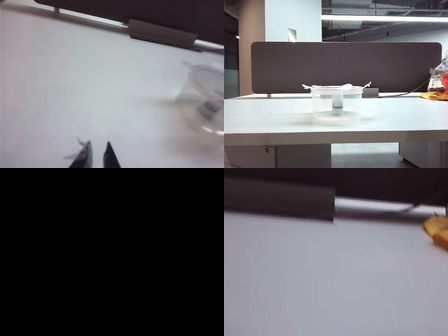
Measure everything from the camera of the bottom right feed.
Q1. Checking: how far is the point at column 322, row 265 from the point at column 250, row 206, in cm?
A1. About 33.9 centimetres, straight-line.

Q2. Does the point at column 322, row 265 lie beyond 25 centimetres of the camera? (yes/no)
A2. Yes.

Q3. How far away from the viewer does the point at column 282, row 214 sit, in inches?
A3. It's 28.1 inches away.

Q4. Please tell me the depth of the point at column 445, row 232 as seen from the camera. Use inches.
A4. The depth is 24.3 inches.

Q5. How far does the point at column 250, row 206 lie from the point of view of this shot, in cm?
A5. 74.7 centimetres, roughly.

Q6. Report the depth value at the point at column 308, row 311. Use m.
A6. Estimated at 0.375 metres.

